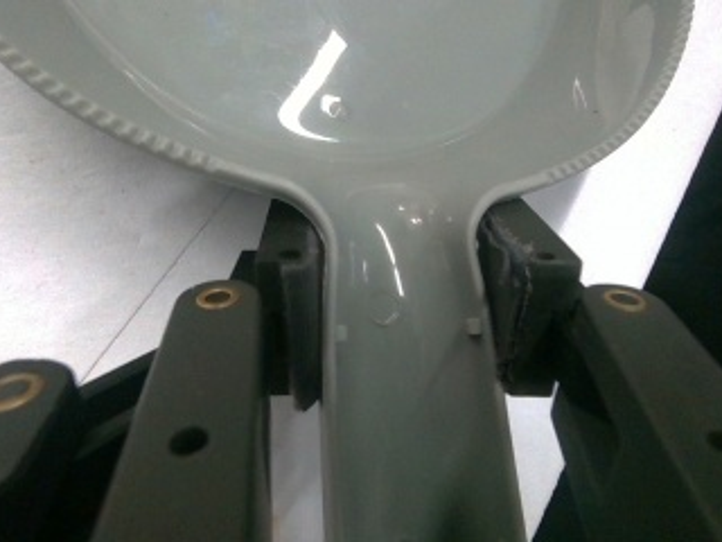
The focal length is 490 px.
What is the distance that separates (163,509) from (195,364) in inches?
0.82

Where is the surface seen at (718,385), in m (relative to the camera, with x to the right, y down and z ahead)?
(0.045, 0.014, 0.061)

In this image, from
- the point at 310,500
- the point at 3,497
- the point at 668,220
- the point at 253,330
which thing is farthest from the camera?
the point at 668,220

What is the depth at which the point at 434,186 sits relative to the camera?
10.1 cm

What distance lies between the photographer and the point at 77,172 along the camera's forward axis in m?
0.10

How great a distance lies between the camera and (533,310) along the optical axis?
8.1 centimetres

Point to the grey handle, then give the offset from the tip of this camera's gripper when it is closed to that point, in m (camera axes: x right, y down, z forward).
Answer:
(407, 382), offset (0.003, 0.024, -0.024)

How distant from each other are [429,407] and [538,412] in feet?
0.18

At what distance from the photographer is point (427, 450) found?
3.13 inches

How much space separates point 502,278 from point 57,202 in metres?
0.09

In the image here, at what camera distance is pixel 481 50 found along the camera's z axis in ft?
0.40

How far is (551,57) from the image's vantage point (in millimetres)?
125

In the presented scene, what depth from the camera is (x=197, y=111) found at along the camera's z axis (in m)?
0.10

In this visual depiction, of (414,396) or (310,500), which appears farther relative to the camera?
(310,500)

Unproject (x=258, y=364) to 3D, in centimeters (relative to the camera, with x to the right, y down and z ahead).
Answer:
(-1.4, 1.2, 6.5)

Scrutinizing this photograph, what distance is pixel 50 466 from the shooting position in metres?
0.05

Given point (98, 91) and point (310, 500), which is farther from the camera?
point (310, 500)

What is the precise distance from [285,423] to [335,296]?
0.04 meters
